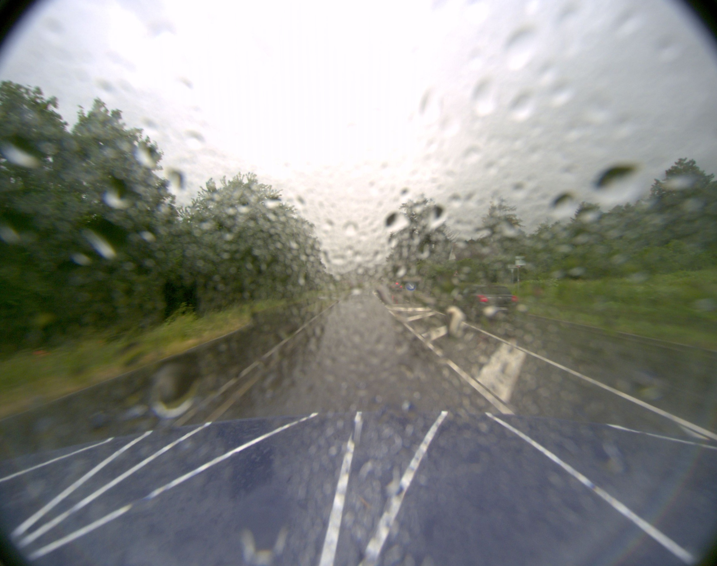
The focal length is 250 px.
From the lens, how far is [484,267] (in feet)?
130

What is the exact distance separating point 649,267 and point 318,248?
5363 centimetres

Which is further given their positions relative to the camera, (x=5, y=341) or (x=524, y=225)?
(x=524, y=225)

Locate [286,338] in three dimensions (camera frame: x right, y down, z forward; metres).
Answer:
(-2.17, 1.55, 7.47)

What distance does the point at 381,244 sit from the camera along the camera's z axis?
14.3 m

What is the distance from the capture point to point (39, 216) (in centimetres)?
823

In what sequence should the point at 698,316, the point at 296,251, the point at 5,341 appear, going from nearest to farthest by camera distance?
the point at 698,316, the point at 5,341, the point at 296,251

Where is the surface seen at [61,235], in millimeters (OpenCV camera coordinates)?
(-11005, -1858, 9286)

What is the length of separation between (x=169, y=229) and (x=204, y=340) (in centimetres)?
1250

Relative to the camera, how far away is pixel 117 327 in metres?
14.7

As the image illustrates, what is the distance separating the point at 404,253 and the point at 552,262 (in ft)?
85.4

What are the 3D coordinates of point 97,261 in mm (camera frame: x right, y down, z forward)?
(-11777, -1086, 11300)

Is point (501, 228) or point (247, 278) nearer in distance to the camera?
point (247, 278)

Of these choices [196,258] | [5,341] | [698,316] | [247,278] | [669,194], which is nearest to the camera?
[698,316]

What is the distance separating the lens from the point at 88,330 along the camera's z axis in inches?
532

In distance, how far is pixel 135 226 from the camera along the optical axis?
479 inches

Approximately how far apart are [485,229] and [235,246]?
191 ft

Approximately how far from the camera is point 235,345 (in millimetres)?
6581

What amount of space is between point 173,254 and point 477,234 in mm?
63873

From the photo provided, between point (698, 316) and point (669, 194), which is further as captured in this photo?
point (669, 194)

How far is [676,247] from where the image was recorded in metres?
42.3

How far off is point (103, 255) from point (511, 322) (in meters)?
17.2

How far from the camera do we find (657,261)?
34392 mm
